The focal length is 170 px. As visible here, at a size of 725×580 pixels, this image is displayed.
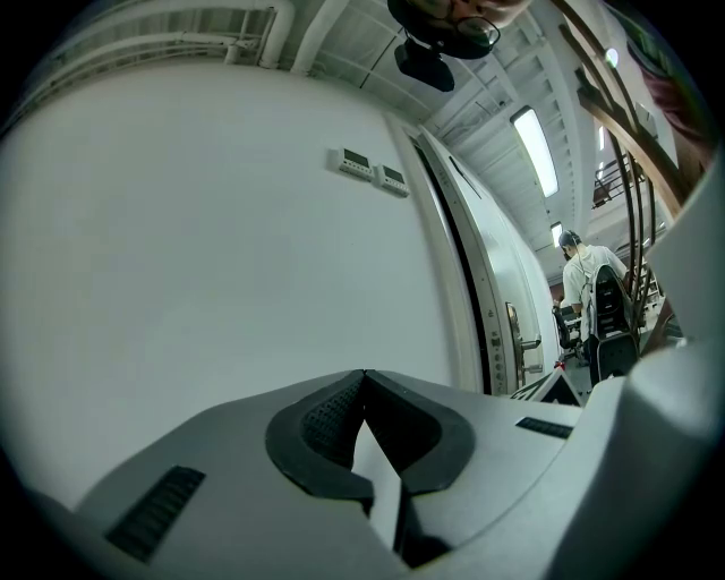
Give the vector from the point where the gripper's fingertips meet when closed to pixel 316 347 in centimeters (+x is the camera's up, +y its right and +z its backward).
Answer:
(-2.1, -6.8, -9.8)

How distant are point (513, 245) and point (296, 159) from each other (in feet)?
5.156

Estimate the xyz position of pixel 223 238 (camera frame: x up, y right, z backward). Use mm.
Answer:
(67, -185, -185)

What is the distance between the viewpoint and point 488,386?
387mm

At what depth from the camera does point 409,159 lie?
528mm

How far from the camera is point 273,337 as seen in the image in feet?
0.611

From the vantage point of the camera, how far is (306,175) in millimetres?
284

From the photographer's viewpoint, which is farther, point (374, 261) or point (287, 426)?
point (374, 261)

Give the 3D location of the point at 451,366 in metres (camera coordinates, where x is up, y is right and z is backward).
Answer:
(-0.165, 0.187, -0.323)

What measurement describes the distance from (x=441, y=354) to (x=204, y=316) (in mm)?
390

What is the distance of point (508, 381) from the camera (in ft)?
1.120

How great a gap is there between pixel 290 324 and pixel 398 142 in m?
0.792

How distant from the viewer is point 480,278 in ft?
1.479

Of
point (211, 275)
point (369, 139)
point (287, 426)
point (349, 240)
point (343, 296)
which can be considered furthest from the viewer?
point (369, 139)

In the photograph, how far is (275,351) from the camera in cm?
18.3

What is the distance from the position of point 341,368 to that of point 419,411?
17.2cm

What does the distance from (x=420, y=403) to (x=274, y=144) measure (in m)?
0.458

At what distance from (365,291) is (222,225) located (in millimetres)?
231

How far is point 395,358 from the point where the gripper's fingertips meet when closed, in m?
0.169

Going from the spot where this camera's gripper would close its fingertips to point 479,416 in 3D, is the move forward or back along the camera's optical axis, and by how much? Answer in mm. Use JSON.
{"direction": "back", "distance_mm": 60}

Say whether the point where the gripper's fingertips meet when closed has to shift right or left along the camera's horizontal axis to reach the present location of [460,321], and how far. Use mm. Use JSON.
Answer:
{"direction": "right", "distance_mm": 216}

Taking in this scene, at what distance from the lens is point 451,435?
0.143ft

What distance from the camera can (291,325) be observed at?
7.90 inches

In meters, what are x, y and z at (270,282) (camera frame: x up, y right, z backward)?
(0.008, -0.119, -0.203)

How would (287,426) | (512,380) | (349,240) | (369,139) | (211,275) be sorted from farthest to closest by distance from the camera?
(369,139) → (512,380) → (349,240) → (211,275) → (287,426)

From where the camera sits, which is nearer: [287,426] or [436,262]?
[287,426]

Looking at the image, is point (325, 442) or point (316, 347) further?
point (316, 347)
